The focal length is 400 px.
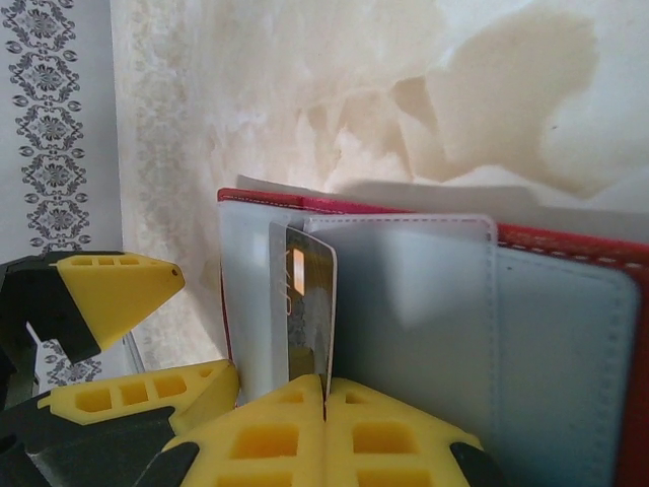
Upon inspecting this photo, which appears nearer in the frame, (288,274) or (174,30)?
(288,274)

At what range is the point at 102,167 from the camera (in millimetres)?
544

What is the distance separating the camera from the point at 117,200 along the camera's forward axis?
1.847 feet

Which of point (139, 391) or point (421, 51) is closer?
point (421, 51)

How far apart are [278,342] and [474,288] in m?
0.07

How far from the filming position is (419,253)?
79mm

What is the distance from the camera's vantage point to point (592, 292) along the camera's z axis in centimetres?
5.4

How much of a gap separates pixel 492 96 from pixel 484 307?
0.118 ft

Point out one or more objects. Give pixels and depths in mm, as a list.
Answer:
- card holder (568, 345): 57 mm

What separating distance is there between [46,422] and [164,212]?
0.641ft

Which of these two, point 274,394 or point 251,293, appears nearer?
point 274,394

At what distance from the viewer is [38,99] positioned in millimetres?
490

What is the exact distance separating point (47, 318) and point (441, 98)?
0.22 m

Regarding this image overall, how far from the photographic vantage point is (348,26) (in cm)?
9.8

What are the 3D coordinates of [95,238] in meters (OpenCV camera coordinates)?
(-0.325, -0.013, 0.563)

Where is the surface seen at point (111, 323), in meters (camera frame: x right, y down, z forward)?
(-0.121, 0.043, 0.225)

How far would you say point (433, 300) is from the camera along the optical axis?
0.08m

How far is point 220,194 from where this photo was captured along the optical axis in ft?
0.59
